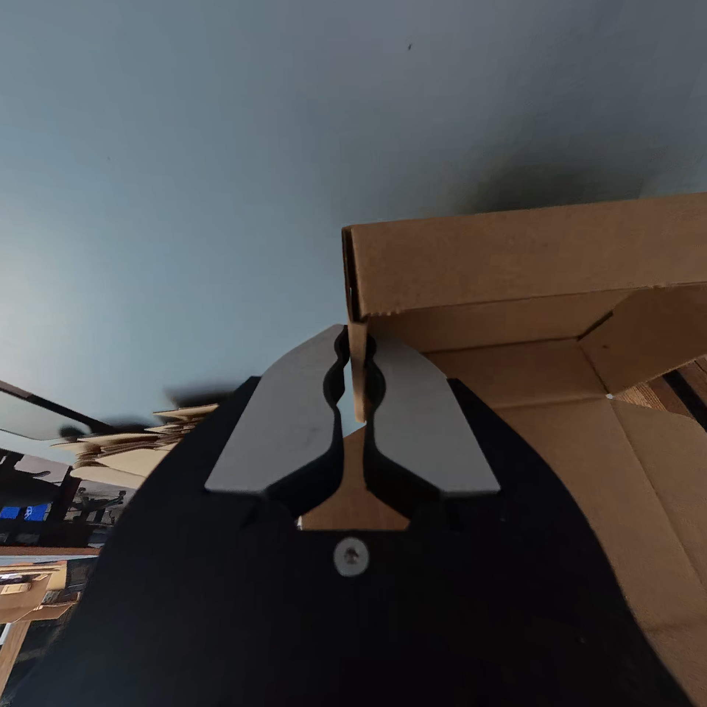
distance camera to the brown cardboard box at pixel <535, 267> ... 87 mm
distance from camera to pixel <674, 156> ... 134 mm
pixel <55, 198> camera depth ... 135 mm
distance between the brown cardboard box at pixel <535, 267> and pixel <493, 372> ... 108 mm
